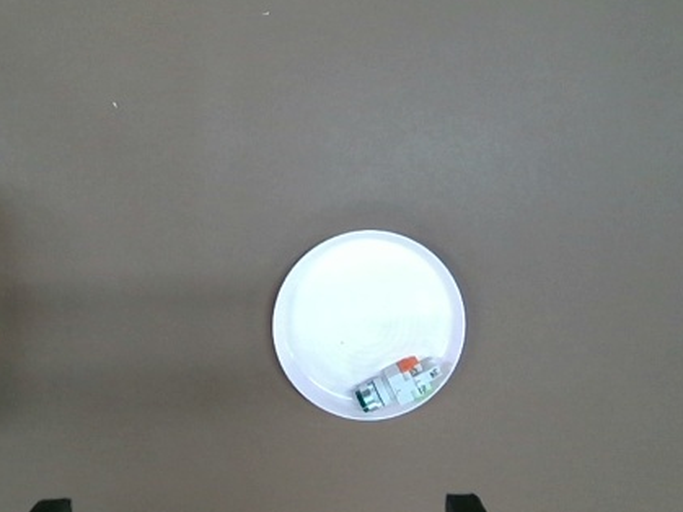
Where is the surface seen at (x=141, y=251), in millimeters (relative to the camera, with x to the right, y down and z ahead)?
(-196, -4, 605)

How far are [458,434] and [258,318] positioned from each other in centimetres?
23.3

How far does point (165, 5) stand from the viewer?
0.590 meters

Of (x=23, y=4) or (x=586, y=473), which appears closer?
(x=23, y=4)

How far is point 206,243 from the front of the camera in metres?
0.608

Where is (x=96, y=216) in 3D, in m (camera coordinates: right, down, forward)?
(-0.238, -0.039, 0.600)

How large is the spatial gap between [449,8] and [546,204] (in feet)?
0.682

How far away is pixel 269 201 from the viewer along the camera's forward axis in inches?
23.98

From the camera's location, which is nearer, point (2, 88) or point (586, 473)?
point (2, 88)

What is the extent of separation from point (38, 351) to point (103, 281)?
98 mm

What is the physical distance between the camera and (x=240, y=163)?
0.605 meters

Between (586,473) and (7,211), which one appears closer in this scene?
(7,211)

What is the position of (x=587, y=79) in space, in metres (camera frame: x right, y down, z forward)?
(0.233, -0.168, 0.618)

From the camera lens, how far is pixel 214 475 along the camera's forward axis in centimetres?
62.5

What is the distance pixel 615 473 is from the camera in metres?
0.649

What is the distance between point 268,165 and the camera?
607 millimetres

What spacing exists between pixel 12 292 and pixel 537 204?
1.709ft

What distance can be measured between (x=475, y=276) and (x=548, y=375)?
4.94 inches

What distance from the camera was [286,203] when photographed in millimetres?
610

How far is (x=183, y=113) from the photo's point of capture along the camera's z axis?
0.598 meters

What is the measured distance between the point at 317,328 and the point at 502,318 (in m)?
0.183
